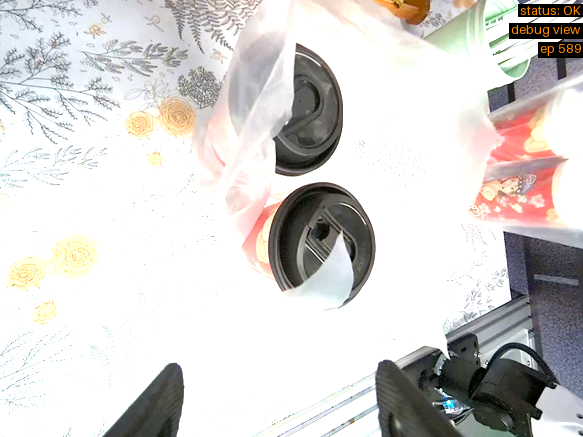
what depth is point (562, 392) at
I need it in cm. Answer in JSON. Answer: {"result_cm": 39.3}
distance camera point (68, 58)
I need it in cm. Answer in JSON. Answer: {"result_cm": 27.0}
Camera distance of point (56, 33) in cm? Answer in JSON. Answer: {"result_cm": 26.6}
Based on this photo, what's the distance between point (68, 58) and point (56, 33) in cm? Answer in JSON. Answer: {"result_cm": 2.3}
